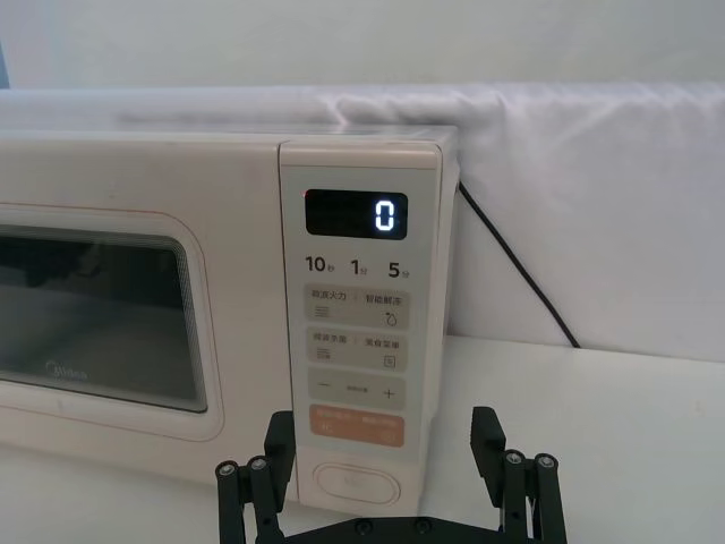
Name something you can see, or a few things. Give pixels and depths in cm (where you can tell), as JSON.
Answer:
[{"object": "orange key", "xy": [357, 430], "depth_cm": 26.9}, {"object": "black power cord", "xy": [514, 260]}]

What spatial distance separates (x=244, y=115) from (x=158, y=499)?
16.00 inches

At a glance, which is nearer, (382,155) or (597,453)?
(382,155)

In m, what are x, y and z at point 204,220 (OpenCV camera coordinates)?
(-0.086, -0.030, 0.245)

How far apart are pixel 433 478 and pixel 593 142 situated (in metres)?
0.359

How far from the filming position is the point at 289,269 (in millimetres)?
242

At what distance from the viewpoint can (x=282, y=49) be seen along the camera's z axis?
61.6 centimetres

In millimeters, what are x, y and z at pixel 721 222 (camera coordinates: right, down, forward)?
(361, -53, 444)

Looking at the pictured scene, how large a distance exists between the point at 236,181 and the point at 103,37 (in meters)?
0.641

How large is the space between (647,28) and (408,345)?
510mm

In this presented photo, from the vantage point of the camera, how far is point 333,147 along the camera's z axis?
0.219 metres

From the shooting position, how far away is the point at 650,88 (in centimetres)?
42.8

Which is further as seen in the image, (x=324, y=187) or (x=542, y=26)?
(x=542, y=26)

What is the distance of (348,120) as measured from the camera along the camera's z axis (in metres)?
0.500

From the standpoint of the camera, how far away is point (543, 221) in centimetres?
49.1

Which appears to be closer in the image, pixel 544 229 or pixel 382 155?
pixel 382 155

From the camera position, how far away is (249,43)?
62.6 cm

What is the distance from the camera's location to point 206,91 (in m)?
0.536
